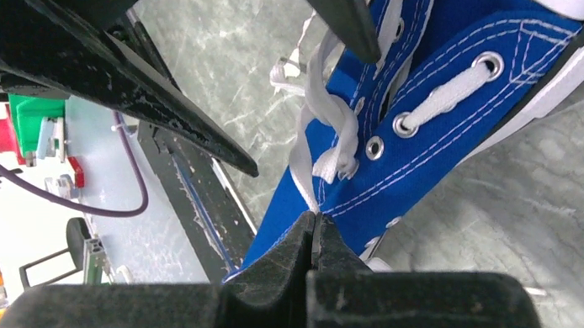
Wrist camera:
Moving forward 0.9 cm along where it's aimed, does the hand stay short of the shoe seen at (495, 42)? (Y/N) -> Y
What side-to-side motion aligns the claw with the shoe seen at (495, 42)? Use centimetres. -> 5.6 cm to the right
